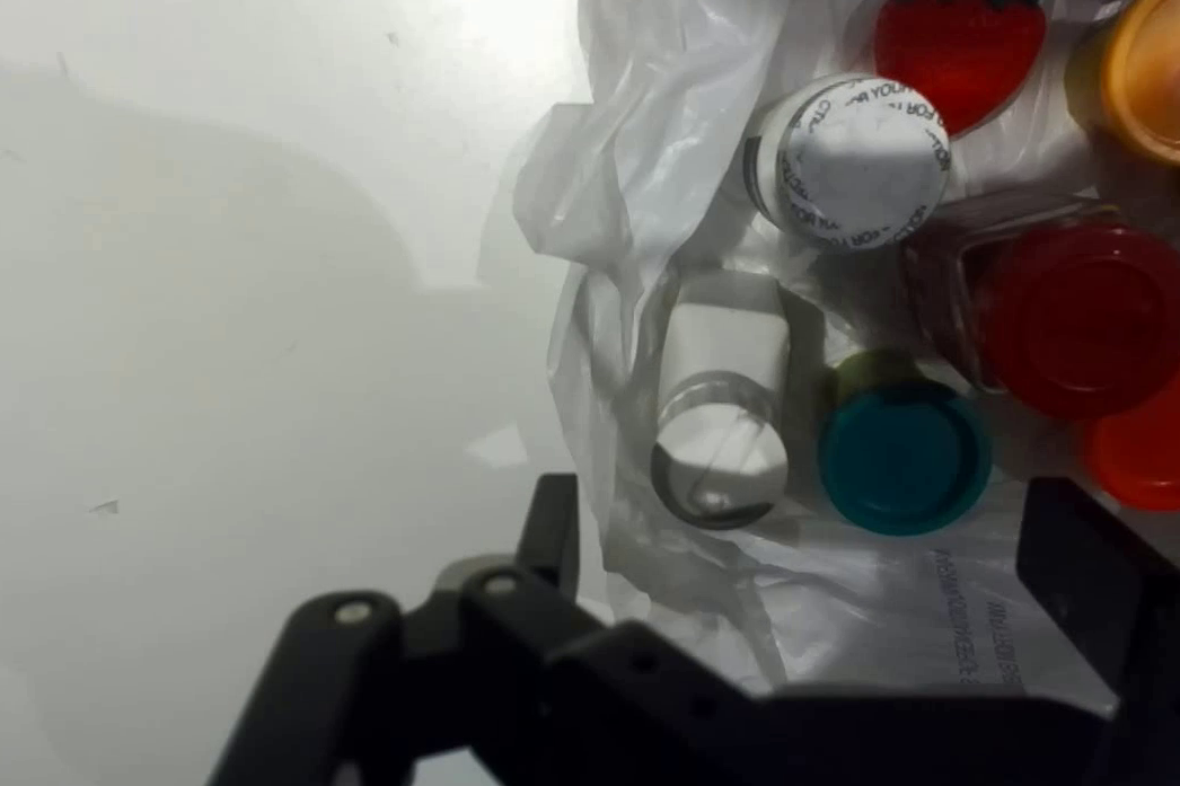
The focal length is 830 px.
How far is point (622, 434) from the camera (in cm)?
29.2
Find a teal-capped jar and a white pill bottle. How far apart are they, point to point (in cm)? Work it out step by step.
Teal-capped jar: at (905, 458), depth ≈ 25.5 cm
White pill bottle: at (864, 167), depth ≈ 19.7 cm
Difference in the image plane ≈ 7.9 cm
Depth difference = 25.5 − 19.7 = 5.8 cm
Total distance = √(difference in the image plane² + depth difference²) = √(7.9² + 5.8²) = 9.8 cm
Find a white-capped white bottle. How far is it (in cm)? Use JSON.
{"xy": [722, 455], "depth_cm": 20.6}
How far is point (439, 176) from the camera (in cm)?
29.1
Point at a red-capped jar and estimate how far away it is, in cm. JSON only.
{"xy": [1091, 319], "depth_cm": 18.0}
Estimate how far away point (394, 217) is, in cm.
29.7
